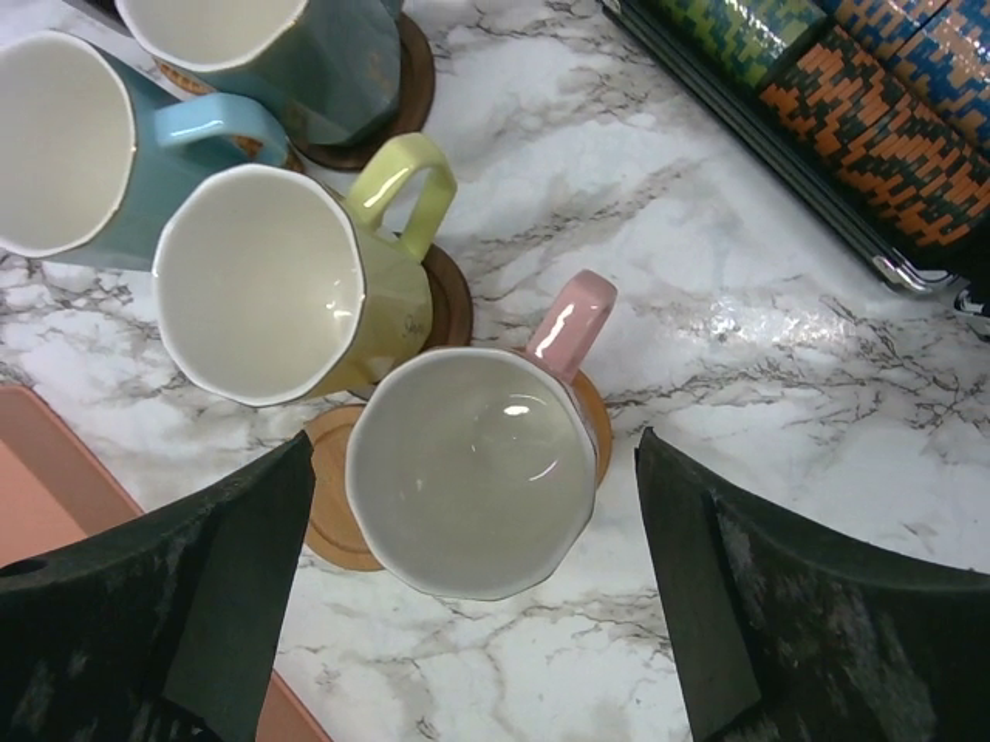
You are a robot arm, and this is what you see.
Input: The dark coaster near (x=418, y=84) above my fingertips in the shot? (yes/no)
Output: yes
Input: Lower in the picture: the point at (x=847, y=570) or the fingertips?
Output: the point at (x=847, y=570)
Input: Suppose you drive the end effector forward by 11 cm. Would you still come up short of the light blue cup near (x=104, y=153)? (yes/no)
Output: yes
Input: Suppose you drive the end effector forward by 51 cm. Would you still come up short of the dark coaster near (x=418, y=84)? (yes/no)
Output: no
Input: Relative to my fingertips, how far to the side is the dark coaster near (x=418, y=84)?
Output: left by 3.4 cm
